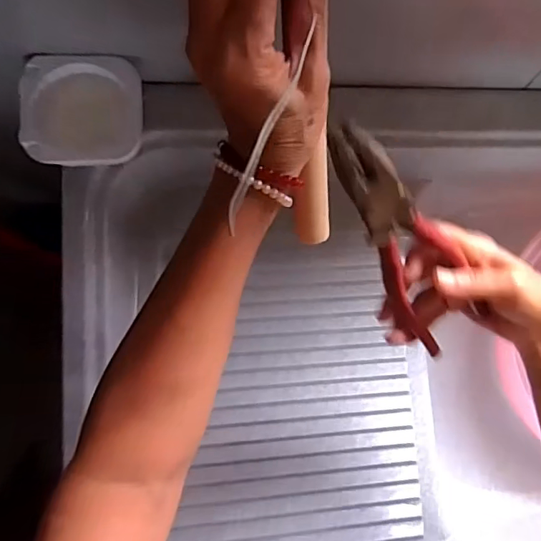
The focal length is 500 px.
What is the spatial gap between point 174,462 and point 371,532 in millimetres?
321

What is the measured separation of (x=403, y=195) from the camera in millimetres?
281

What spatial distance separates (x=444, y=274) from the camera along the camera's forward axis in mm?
316

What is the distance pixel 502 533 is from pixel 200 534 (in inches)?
13.49

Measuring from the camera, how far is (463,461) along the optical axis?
0.650 m

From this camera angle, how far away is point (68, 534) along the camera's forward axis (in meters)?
0.258

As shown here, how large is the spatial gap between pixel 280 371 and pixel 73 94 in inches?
13.40

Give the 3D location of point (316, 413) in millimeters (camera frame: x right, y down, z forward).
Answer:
(57, 159, 546)

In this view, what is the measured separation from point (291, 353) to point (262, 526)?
0.593 feet

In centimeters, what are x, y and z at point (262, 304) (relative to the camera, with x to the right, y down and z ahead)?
(-0.1, 4.0, 59.1)

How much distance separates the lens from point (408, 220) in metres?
0.292

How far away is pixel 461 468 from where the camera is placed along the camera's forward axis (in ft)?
2.121

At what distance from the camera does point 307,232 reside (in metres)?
0.354

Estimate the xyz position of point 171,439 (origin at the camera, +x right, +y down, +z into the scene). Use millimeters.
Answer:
(-51, 94, 291)

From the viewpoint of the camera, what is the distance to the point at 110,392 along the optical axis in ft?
0.955

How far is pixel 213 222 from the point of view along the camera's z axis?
0.296 metres

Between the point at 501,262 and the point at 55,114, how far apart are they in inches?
15.96

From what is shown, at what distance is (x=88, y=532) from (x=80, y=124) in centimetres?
36.3
